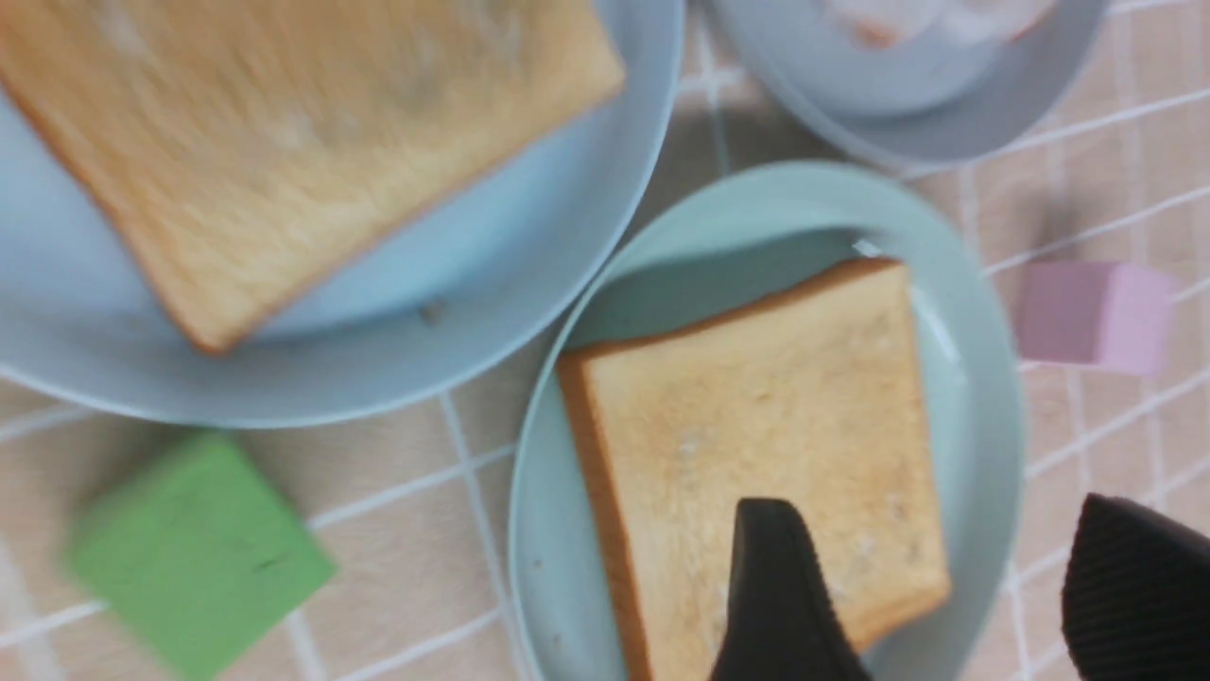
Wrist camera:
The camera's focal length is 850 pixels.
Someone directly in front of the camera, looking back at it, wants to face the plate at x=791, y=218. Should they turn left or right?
left
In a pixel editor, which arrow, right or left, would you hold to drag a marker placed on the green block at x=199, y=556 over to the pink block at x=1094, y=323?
right
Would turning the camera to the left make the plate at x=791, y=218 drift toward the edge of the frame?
yes
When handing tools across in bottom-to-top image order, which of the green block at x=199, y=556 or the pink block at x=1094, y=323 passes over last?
the pink block
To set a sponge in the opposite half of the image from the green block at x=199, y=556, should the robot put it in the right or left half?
right
